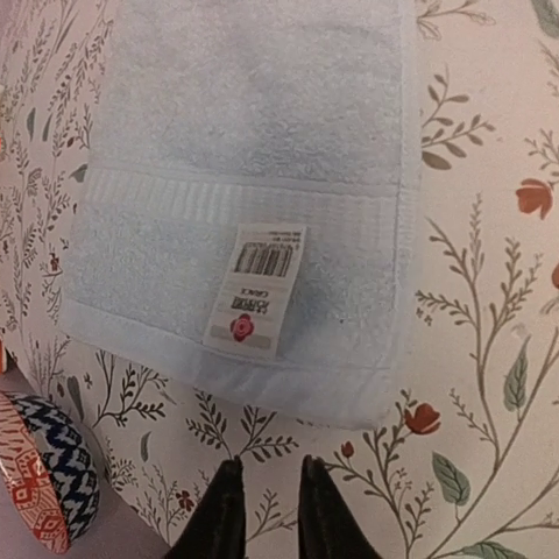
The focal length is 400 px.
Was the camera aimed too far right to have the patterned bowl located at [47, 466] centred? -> Yes.
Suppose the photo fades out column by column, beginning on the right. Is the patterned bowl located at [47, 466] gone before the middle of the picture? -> No.
